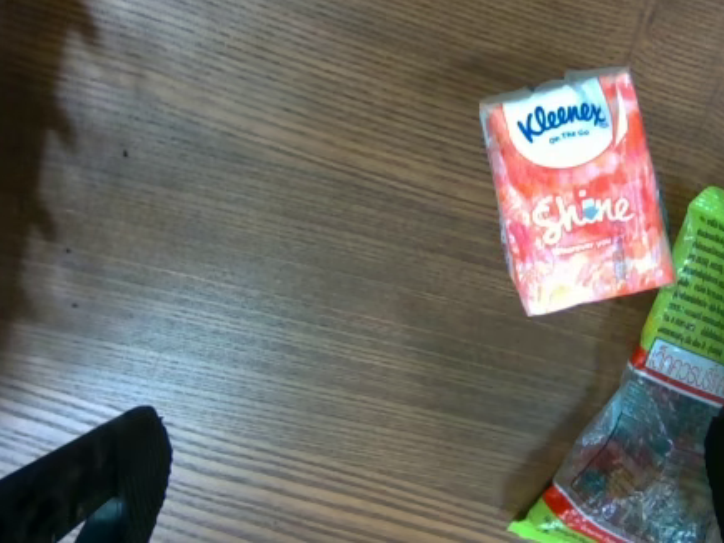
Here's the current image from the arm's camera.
Measured sideways from the fingers, the position of the small red packet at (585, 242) is 48mm right.
The fingertips would come level with the small red packet after a forward move of 91mm.
